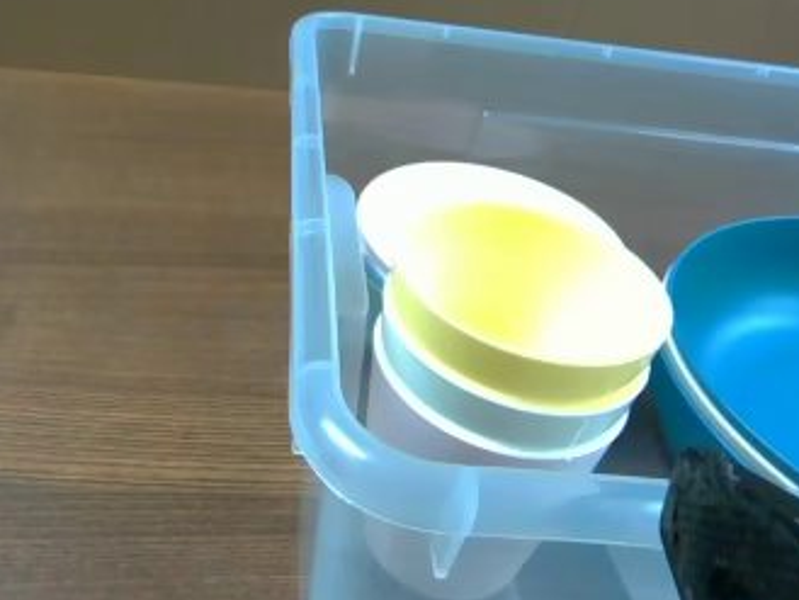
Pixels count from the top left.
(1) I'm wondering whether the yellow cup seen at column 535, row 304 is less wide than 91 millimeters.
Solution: Yes
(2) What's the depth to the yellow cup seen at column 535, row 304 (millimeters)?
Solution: The yellow cup seen at column 535, row 304 sits about 224 millimeters away.
